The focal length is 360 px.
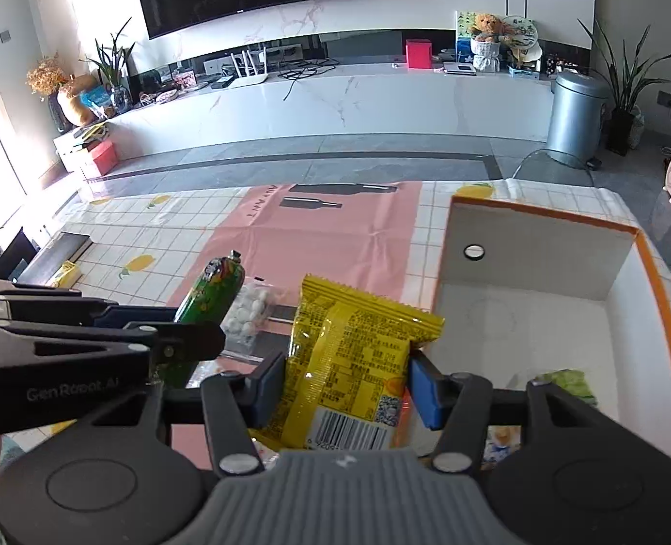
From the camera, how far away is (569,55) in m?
1.305

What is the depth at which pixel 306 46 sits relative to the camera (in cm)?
162.7

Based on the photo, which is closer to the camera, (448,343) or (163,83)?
(448,343)

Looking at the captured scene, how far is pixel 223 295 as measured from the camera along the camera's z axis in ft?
0.544

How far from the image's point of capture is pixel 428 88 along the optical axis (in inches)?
56.81

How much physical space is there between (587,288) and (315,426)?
1.211 ft

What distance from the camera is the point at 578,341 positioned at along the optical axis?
32.0cm

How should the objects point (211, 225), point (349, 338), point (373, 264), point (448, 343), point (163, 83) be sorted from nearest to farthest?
point (349, 338)
point (448, 343)
point (373, 264)
point (211, 225)
point (163, 83)

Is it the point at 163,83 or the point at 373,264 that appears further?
the point at 163,83

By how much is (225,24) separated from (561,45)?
174.4 centimetres

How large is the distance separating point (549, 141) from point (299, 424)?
171.5 cm

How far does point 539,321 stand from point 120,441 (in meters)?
0.393

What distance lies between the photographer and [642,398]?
216 mm

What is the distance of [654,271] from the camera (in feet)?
0.766

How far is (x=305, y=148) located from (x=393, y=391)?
1.625 m

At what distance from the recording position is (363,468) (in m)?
0.054

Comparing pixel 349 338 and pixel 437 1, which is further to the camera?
pixel 437 1

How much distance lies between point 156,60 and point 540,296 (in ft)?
7.573

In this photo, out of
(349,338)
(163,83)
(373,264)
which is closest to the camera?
(349,338)

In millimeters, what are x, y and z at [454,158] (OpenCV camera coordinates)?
(494, -479, 1410)

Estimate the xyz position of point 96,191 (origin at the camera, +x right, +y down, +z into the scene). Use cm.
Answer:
(-140.7, -47.4, 176.4)

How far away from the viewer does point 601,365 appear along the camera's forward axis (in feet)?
0.962

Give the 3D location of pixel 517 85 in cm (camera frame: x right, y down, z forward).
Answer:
(80.6, -84.0, 132.5)
